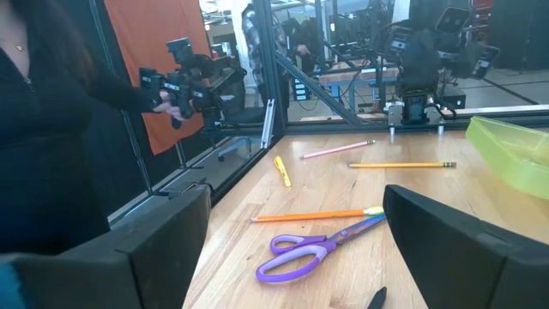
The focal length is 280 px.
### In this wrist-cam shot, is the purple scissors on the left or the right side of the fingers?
right

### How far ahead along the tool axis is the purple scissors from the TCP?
around 0.188 m

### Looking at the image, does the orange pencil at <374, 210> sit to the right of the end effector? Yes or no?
yes

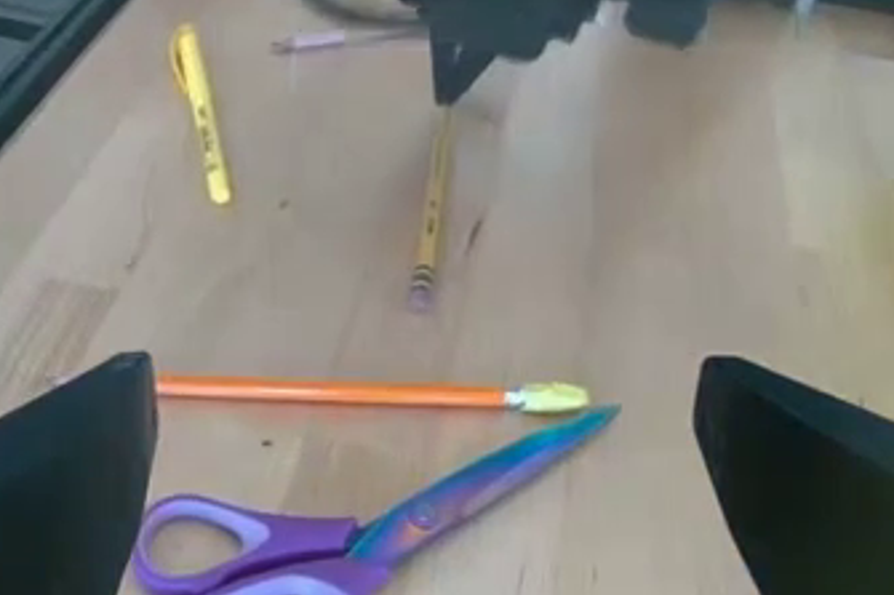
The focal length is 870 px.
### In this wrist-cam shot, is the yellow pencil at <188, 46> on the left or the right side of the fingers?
left

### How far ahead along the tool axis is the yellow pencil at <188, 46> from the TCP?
around 0.385 m

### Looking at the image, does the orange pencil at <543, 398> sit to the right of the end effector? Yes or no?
yes

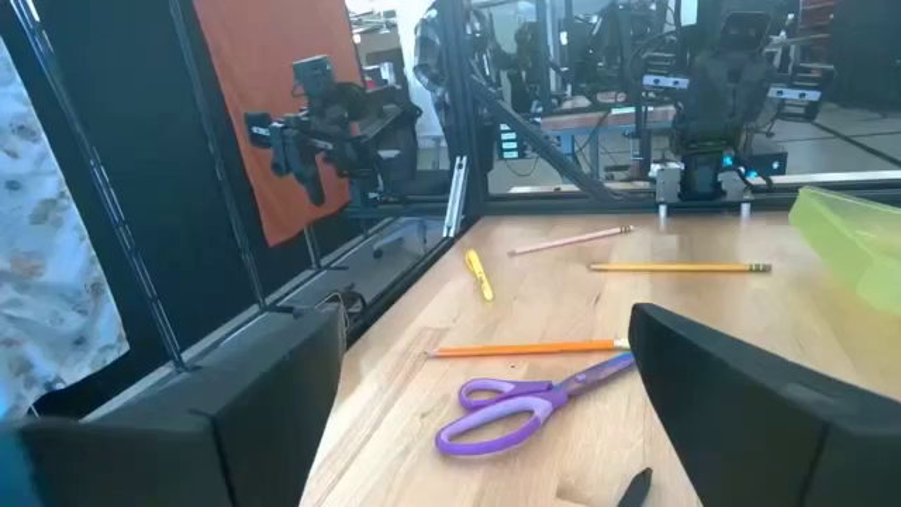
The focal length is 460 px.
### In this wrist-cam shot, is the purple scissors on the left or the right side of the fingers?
right

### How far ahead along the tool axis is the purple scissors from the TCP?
around 0.190 m

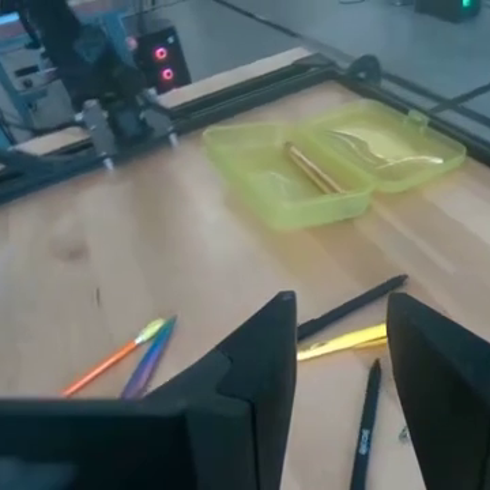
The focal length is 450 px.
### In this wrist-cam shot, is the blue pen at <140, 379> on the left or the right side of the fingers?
left

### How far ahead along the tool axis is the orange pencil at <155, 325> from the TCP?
around 0.283 m

